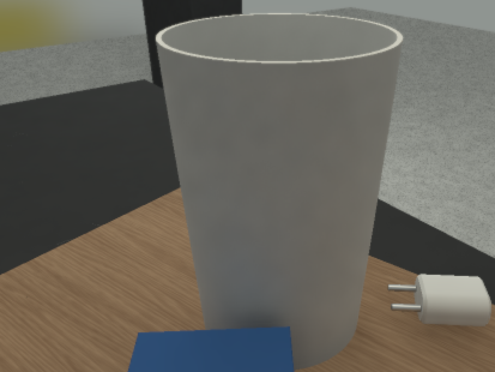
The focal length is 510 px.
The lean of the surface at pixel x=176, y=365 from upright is 90°.
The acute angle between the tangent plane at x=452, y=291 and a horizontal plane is 2°.
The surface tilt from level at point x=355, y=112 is 88°.
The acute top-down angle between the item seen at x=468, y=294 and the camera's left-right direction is 8°.
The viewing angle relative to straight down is 63°.
